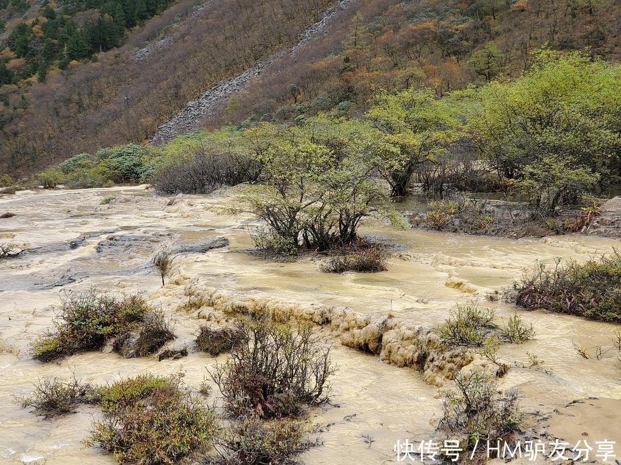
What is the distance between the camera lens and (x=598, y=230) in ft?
32.0

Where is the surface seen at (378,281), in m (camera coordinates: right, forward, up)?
(1.20, 6.98, -0.86)

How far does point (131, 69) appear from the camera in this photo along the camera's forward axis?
65750 mm

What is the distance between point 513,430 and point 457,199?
1302 cm

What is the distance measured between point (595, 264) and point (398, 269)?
3.22 metres

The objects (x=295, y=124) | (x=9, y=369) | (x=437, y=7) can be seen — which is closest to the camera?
(x=9, y=369)

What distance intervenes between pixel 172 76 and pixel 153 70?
230 inches

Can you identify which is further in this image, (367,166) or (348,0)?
(348,0)

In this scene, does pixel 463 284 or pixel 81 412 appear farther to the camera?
pixel 463 284

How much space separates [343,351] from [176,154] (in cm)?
2117

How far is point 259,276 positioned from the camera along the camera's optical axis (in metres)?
7.50

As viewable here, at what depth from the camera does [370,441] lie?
10.4 feet

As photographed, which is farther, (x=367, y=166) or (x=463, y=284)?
(x=367, y=166)

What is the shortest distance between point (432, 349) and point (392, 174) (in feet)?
42.2

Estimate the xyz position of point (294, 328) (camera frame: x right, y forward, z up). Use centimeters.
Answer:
(-23, 568, -138)

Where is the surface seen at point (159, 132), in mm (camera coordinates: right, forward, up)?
(-17780, 46688, 11751)

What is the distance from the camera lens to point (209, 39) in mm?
63844

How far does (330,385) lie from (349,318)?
139 centimetres

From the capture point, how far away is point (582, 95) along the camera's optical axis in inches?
492

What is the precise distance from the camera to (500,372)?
3.71m

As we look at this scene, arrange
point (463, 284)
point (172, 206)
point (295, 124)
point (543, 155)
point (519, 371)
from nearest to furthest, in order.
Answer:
point (519, 371) → point (463, 284) → point (543, 155) → point (172, 206) → point (295, 124)

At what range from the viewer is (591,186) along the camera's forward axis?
11000mm

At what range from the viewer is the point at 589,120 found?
37.5ft
